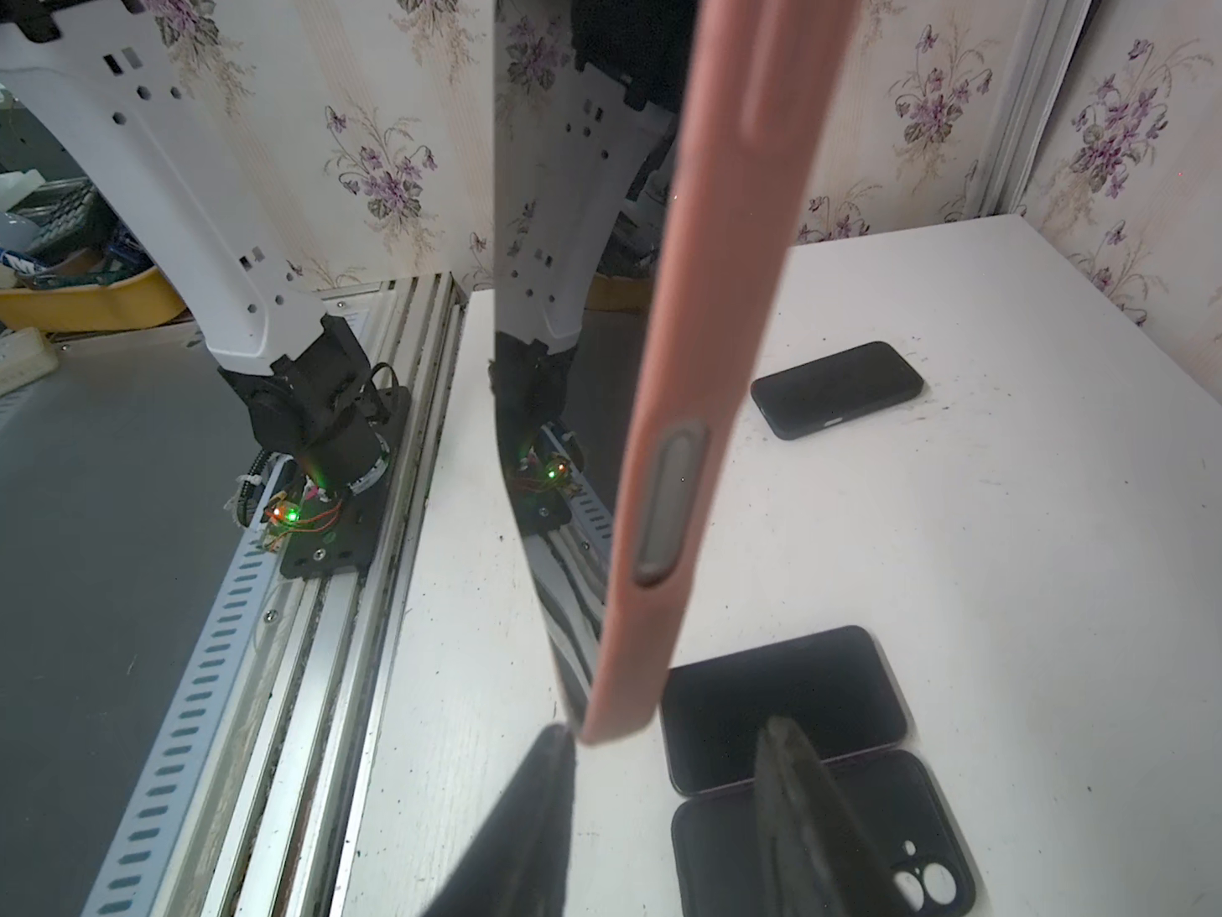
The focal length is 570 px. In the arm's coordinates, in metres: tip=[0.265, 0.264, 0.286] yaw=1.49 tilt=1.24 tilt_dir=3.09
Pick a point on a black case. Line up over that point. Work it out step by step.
Black case: pixel (715, 860)
Spot straight below the gripper: (654, 748)
Error right in the picture ≈ 0.013 m
Error up in the picture ≈ 0.026 m (as if seen from straight overhead; perspective puts the point's pixel below the landing spot)
Picture right, in the arm's axes = (cos(yaw), sin(yaw)) = (cos(1.49), sin(1.49)) = (0.081, 0.997)
Picture up, in the arm's axes = (-sin(yaw), cos(yaw)) = (-0.997, 0.081)
Move = error right × picture right + error up × picture up = 0.013 × (0.081, 0.997) + 0.026 × (-0.997, 0.081) = (-0.025, 0.015) m
Goal = tip + move = (0.265, 0.264) + (-0.025, 0.015) = (0.240, 0.279) m
Length of the move = √((-0.025)² + 0.015²) = 0.029 m
Lined up to begin with (within 0.02 m)? 0.029 ≥ 0.02, so no
